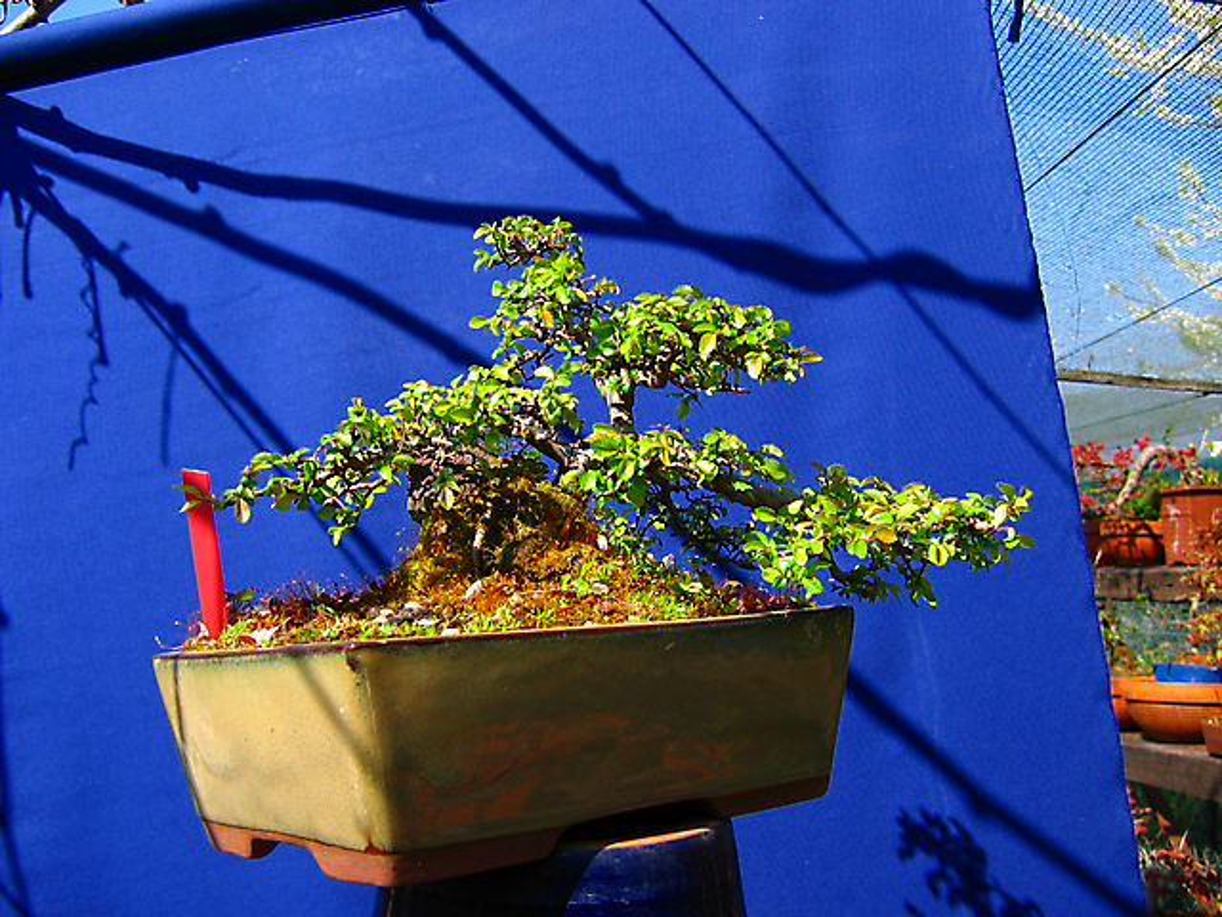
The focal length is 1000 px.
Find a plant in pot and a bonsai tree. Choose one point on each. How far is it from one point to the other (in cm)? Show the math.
Plant in pot: at (552, 598), depth ≈ 45.2 cm
Bonsai tree: at (608, 463), depth ≈ 46.2 cm
Difference across the image ≈ 6.6 cm
Depth difference = 46.2 − 45.2 = 1.0 cm
Straight-line distance = √(difference across the image² + depth difference²) = √(6.6² + 1.0²) = 6.7 cm
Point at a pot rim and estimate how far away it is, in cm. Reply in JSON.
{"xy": [491, 633], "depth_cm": 38.1}
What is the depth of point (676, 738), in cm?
41.1
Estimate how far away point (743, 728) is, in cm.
42.8
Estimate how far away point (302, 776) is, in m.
0.380
